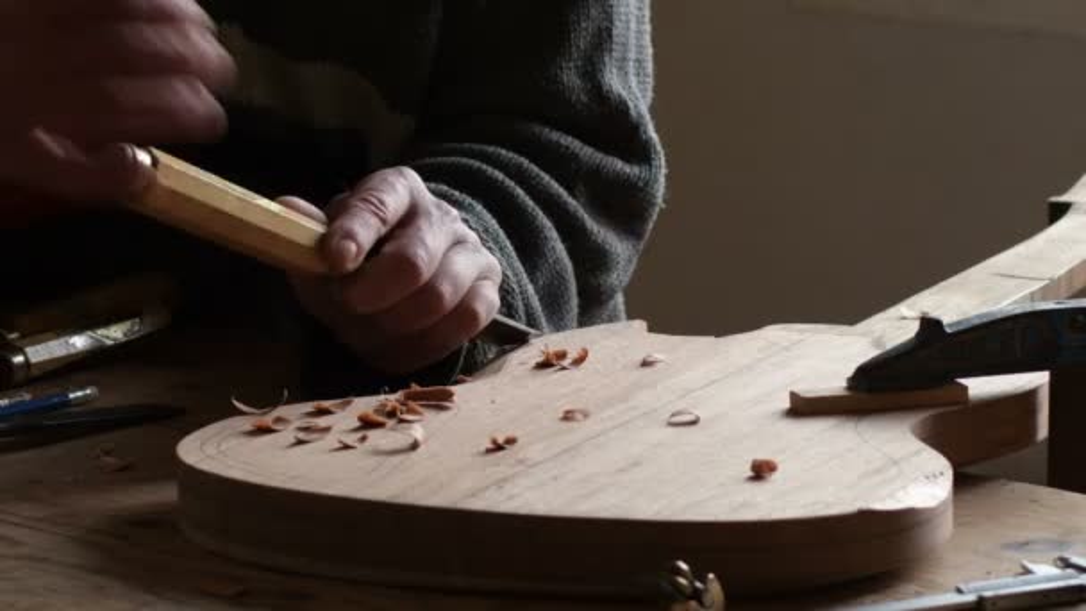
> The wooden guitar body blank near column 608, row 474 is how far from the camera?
About 1.23 m
